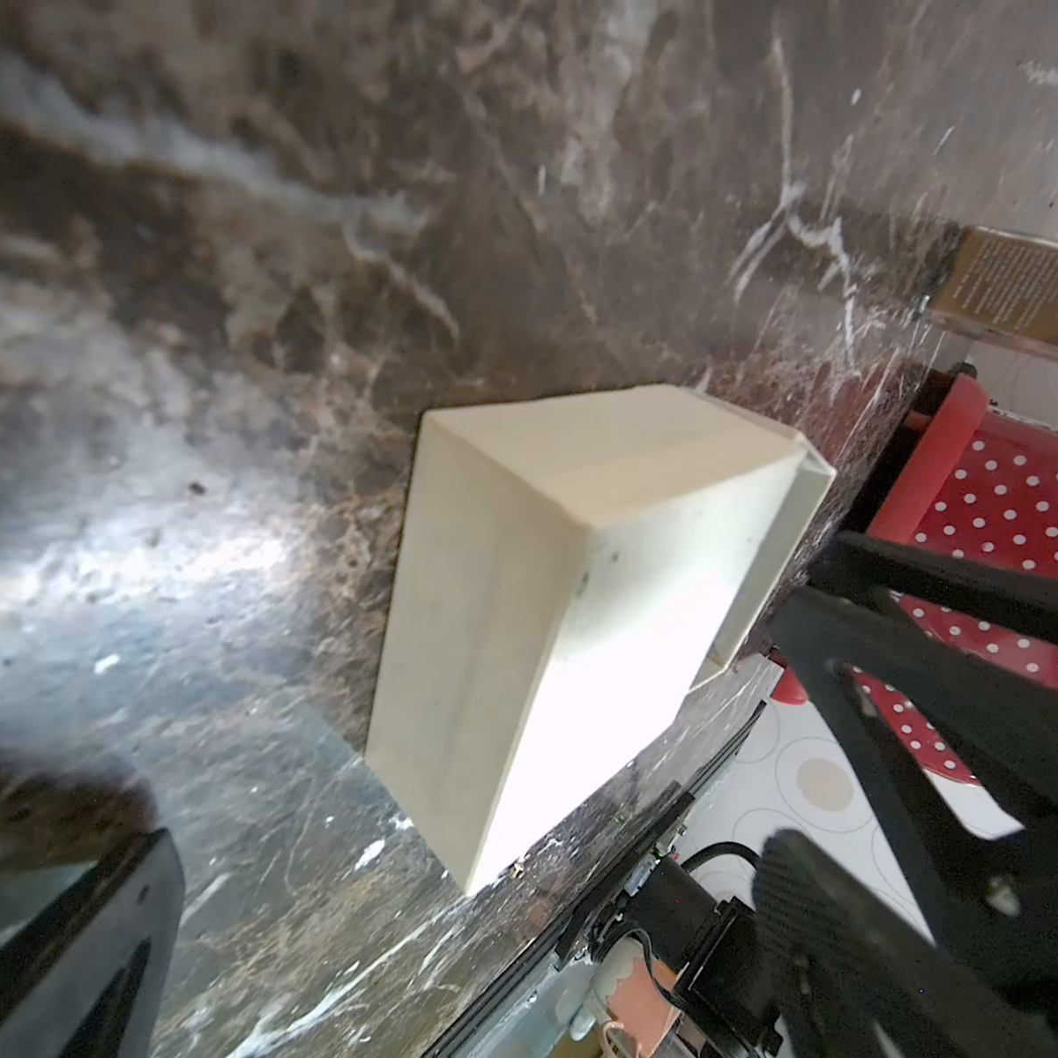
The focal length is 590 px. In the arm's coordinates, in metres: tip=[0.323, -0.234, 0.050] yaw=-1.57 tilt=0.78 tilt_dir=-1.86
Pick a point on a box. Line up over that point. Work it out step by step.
Box: at (607, 519)
Spot straight below the gripper: (331, 711)
Gap right in the picture: about 0.028 m
Gap up in the picture: about 0.050 m
Picture right, in the arm's axes = (cos(yaw), sin(yaw)) = (cos(-1.57), sin(-1.57)) = (0.001, -1.000)
Picture up, in the arm's axes = (-sin(yaw), cos(yaw)) = (1.000, 0.001)
Move = gap right * picture right + gap up * picture up = 0.028 * (0.001, -1.000) + 0.050 * (1.000, 0.001) = (0.050, -0.028) m
Goal = tip + move = (0.323, -0.234) + (0.050, -0.028) = (0.373, -0.262) m
Distance to move = sqrt(0.050^2 + (-0.028)^2) = 0.057 m
Lined up before the move (within 0.02 m)? 0.057 >= 0.02, so no
